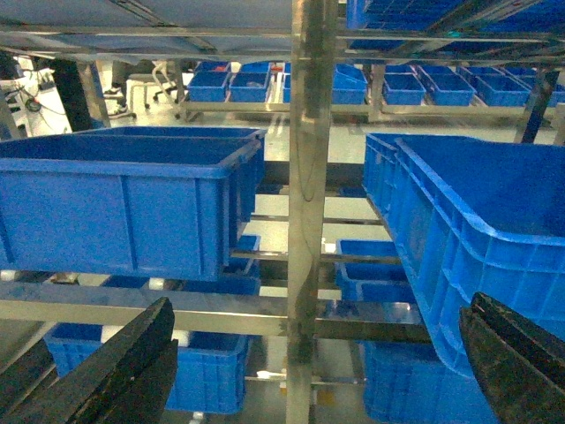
If the gripper moves 63 cm in the direction it points, is it still short of the crate seen at x=136, y=207, or not?
a: Yes
b: No
b
Tell me the sideways distance I'd have to cover to line up with the crate seen at x=136, y=207.
a: 21.4 cm to the left
b: 21.4 cm to the right
a
